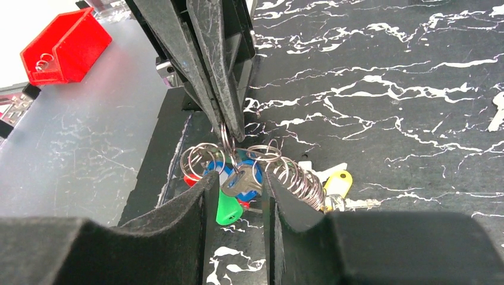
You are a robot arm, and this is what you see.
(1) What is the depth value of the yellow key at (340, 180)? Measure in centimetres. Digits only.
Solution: 26.6
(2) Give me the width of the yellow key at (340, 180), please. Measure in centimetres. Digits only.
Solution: 2.3
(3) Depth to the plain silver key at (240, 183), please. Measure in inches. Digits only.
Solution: 6.6
